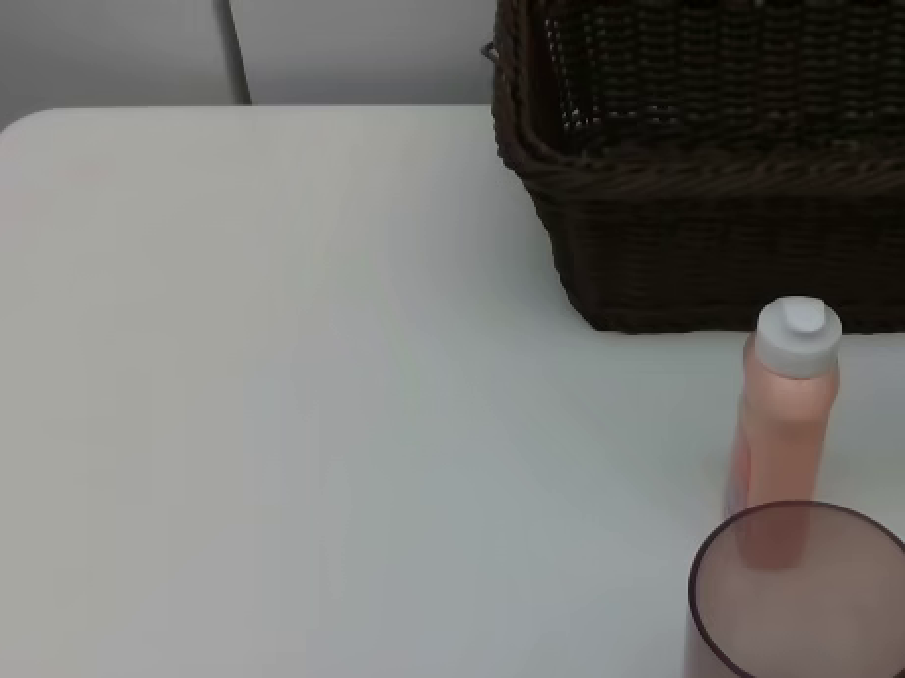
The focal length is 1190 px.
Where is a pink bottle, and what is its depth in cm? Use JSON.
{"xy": [793, 345], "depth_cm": 38.6}
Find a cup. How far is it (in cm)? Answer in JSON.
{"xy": [807, 649], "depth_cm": 36.9}
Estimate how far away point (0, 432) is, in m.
0.510
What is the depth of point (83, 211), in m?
0.612
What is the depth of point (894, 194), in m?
0.482
